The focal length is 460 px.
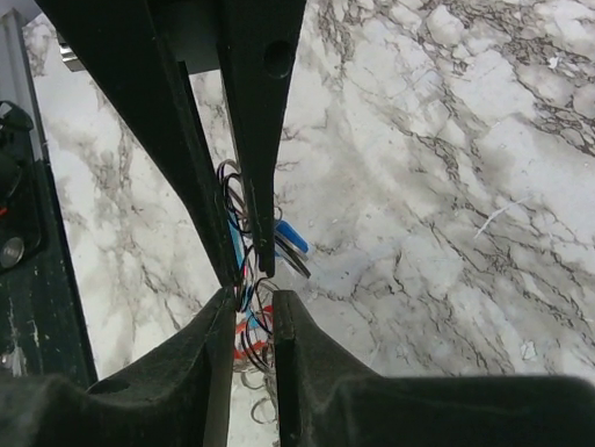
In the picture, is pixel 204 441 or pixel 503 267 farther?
pixel 503 267

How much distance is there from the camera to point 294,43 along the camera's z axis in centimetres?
10.9

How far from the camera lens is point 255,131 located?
123 mm

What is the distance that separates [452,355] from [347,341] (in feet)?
0.207

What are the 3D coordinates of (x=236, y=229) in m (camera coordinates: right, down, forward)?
(-0.020, 0.002, 0.149)

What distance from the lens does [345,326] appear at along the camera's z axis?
0.293 meters

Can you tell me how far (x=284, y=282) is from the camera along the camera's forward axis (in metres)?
0.319

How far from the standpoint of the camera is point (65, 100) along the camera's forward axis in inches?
19.22

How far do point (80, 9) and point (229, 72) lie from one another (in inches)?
1.47

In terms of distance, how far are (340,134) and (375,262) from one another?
0.106 m

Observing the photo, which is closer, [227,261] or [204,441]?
[204,441]

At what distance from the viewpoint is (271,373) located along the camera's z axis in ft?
0.976

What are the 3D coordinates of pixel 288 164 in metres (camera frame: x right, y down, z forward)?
(-0.008, -0.045, 0.356)

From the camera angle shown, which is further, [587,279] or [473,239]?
[473,239]

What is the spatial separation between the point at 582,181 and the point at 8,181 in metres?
0.484

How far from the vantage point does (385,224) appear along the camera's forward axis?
0.310 m

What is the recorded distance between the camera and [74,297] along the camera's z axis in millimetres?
384

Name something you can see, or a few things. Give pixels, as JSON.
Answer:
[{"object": "red tag", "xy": [252, 329]}]
